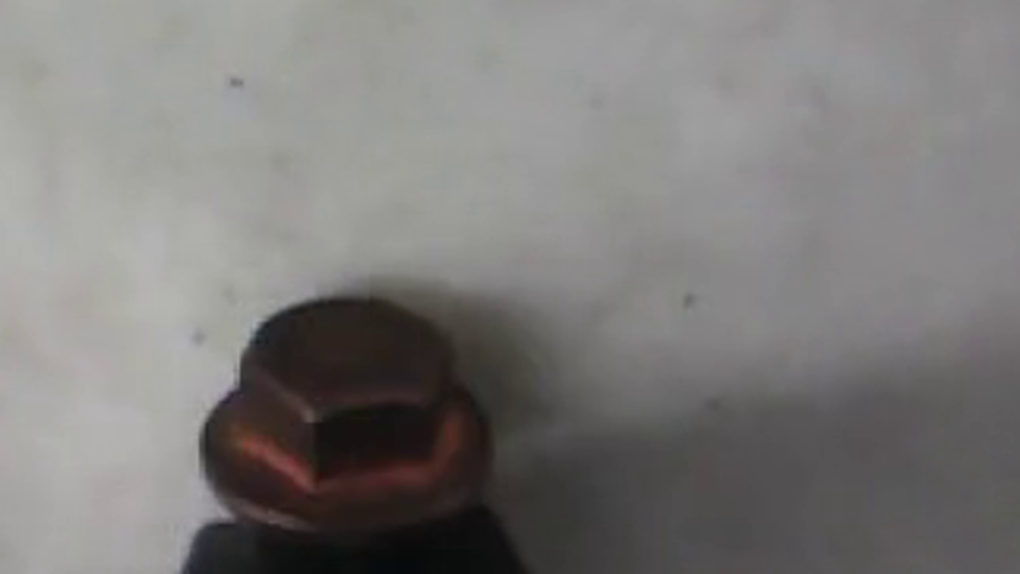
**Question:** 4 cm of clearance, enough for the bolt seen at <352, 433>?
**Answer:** yes

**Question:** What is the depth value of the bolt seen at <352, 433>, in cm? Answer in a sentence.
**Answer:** Relative to the camera, the bolt seen at <352, 433> sits at a depth of 10.4 cm.

